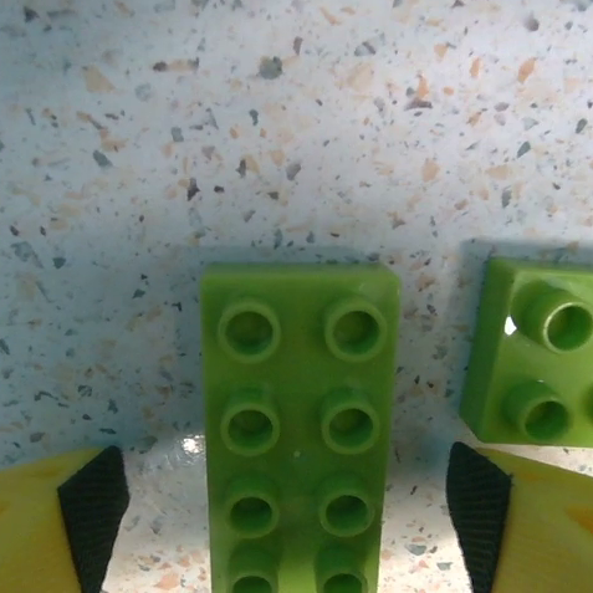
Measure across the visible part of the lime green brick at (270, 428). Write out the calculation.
Real size ≈ 3.1 cm
Edges: (205, 428), (389, 428)
Size in the image = 389 - 205 = 184 px
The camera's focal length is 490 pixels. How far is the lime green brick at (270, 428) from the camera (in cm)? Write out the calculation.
Depth = focal length · real size / size in the image = 490 · 3.1 / 184 = 8.3 cm
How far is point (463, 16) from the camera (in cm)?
7.5
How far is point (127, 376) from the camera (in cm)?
8.9
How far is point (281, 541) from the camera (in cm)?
8.6
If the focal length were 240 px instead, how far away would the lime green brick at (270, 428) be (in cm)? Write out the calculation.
Depth = focal length · real size / size in the image = 240 · 3.1 / 184 = 4.0 cm
